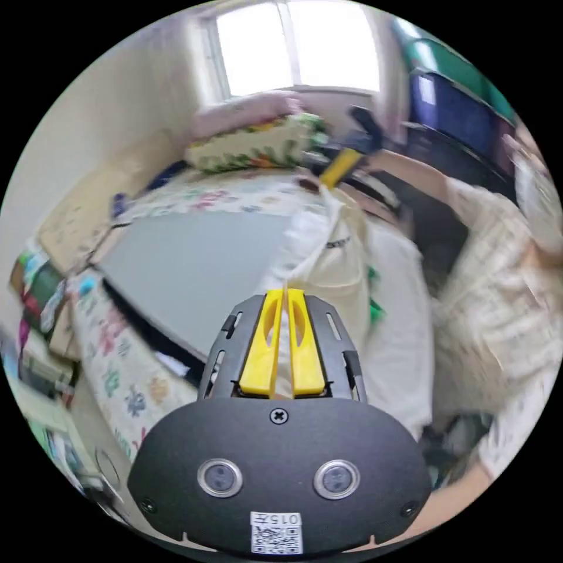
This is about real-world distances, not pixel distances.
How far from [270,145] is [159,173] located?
2219 mm

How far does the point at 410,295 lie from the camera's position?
408 mm

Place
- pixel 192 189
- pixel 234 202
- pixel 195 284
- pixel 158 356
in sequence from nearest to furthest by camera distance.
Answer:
pixel 158 356, pixel 195 284, pixel 234 202, pixel 192 189

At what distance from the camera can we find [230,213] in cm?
74.8

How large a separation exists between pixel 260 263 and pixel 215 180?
118.8cm

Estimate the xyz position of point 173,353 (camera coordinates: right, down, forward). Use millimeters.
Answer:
(-335, 205, 407)

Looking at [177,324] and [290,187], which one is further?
[290,187]

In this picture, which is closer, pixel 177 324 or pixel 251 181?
pixel 177 324

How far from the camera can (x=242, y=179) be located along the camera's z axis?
1.080 m

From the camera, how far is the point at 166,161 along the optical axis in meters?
1.823

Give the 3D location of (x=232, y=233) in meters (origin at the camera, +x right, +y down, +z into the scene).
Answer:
(-0.216, -0.224, 0.657)

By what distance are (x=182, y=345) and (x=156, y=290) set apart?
29.1 centimetres

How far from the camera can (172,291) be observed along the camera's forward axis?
528 millimetres

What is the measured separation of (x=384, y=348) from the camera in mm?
349

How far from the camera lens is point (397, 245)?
1.725 feet

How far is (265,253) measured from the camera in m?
0.567

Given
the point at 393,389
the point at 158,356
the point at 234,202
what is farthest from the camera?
the point at 234,202

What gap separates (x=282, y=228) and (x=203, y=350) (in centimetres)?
51.7

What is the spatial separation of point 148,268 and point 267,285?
0.627 m

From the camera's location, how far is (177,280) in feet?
1.822

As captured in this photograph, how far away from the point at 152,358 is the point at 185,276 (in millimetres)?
321

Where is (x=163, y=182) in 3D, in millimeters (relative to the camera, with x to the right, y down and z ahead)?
(-1617, -1394, 1596)

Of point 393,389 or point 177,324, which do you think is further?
point 177,324
